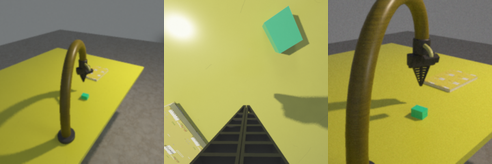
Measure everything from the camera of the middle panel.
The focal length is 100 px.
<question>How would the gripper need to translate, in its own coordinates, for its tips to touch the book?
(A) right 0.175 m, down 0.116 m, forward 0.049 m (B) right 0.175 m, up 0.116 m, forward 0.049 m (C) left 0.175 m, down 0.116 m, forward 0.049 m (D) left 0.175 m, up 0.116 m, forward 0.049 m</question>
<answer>C</answer>
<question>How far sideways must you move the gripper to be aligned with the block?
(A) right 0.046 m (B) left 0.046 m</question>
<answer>A</answer>
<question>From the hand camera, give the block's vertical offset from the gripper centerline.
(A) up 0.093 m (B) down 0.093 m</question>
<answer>A</answer>
